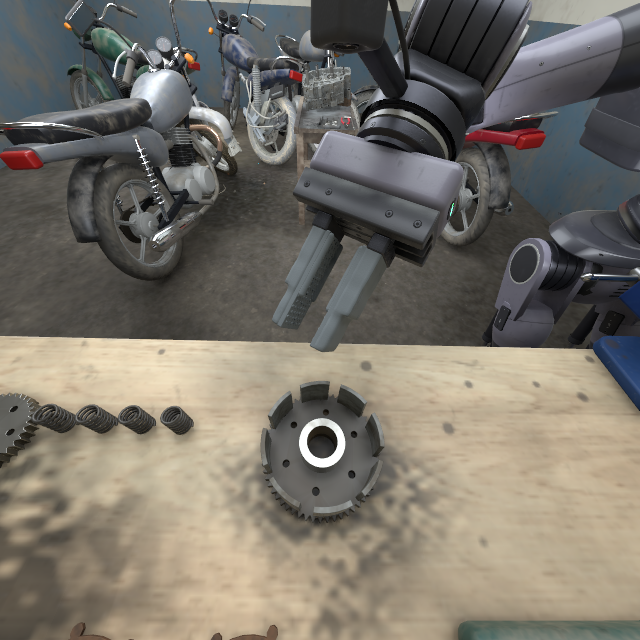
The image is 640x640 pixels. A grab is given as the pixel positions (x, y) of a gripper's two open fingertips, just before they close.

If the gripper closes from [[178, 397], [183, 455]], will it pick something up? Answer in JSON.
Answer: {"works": true}

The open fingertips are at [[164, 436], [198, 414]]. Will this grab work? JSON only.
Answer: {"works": true}

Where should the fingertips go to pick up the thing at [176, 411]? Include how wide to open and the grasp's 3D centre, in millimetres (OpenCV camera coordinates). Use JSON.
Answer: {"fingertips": [[162, 443], [198, 406]], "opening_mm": 39, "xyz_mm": [-126, 95, 240]}

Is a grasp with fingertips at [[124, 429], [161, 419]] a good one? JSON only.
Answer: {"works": true}

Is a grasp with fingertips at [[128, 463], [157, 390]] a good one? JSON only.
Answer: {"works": true}

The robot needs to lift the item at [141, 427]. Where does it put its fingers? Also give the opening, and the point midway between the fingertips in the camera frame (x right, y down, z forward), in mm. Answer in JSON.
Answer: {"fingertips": [[123, 443], [160, 404]], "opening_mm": 39, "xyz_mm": [-161, 94, 239]}

